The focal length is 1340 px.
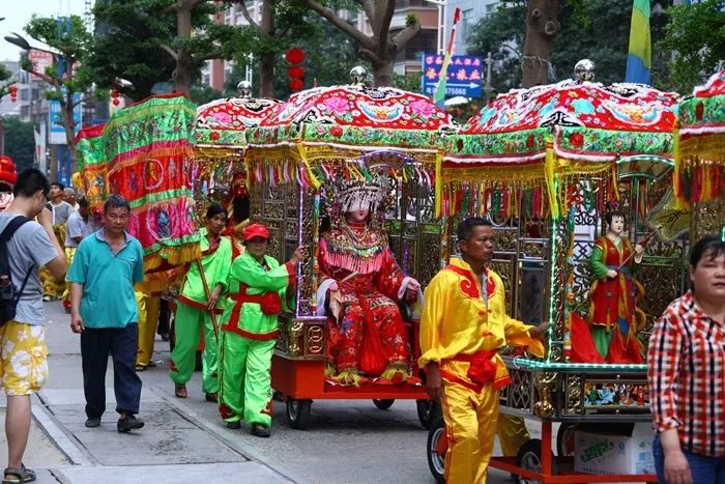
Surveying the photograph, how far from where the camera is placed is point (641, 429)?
789cm

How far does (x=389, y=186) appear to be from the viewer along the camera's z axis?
37.5ft

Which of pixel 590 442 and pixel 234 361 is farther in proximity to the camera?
pixel 234 361

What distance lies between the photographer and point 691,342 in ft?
16.5

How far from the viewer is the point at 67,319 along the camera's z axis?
19.1 meters

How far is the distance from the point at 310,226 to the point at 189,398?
2.30 meters

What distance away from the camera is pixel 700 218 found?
7.27m

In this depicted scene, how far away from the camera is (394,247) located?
1182 centimetres

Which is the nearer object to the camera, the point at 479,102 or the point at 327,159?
the point at 327,159

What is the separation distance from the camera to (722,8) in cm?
1470

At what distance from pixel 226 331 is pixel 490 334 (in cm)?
330

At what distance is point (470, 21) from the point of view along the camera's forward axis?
1993 inches

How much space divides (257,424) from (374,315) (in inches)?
52.0

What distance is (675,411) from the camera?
197 inches

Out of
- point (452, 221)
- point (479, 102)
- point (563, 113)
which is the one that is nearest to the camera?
point (563, 113)

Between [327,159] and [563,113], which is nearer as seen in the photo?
[563,113]

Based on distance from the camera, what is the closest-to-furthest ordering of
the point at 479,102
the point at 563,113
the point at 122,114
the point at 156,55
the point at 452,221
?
the point at 563,113 < the point at 452,221 < the point at 122,114 < the point at 156,55 < the point at 479,102

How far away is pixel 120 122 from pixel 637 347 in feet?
17.5

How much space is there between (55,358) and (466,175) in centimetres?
702

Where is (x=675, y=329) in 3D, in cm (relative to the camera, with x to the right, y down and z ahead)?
(117, 33, 503)

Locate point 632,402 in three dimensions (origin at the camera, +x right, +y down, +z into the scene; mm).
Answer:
(1613, 960, 8023)

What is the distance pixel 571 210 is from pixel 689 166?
119cm

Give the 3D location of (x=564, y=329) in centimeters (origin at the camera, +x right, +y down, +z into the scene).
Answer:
(122, 52, 808)
